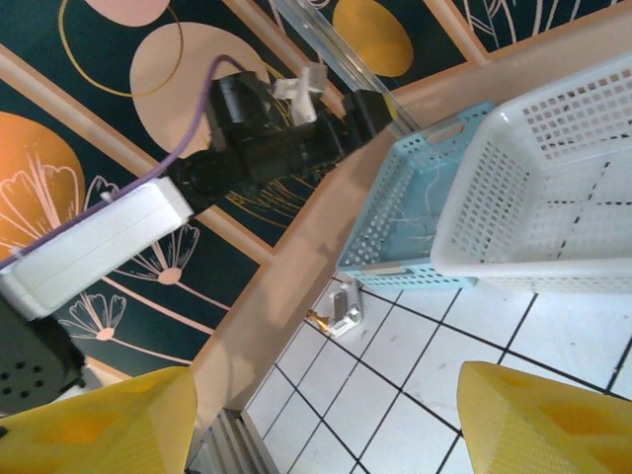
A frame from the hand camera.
<question>Give me the depth of pixel (391, 273).
[1] 132.4 cm [2] 52.9 cm [3] 83.7 cm</question>
<answer>2</answer>
<question>Taking pixel (612, 355) as the reference, how far behind it is pixel (481, 174) in depth?
[1] 14.4 cm [2] 22.0 cm</question>
<answer>1</answer>
<question>distance from camera to pixel (146, 15)?
[1] 17.0 cm [2] 33.5 cm [3] 66.2 cm</question>
<answer>3</answer>
<question>Can you tell how far pixel (395, 198) is from the camera?
[1] 41.2 cm [2] 71.8 cm</question>
<answer>2</answer>
<question>Pixel (289, 394) is how far from pixel (137, 226)?
[1] 12.9 cm [2] 23.0 cm [3] 72.9 cm [4] 40.9 cm</question>
<answer>4</answer>
